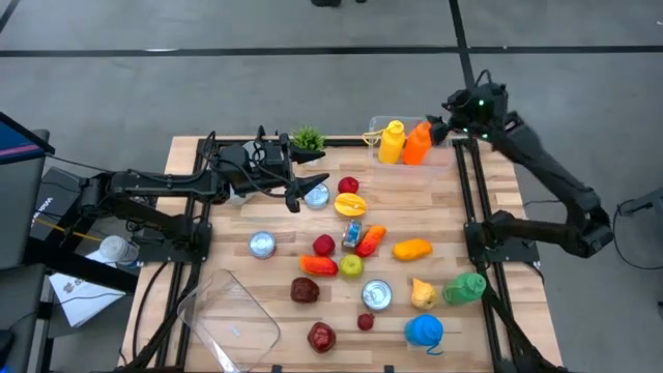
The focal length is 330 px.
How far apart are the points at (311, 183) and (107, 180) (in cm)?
44.1
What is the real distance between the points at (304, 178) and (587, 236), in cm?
58.2
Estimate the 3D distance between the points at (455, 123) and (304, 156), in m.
0.399
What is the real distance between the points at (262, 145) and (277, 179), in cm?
7.7
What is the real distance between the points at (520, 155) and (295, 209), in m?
0.491
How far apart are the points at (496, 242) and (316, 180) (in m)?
0.575
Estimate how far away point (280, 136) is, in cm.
74.5
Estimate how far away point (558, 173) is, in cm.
66.5
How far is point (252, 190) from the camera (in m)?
0.724
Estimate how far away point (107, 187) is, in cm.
70.5
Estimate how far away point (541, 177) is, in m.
0.691
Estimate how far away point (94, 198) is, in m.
0.677
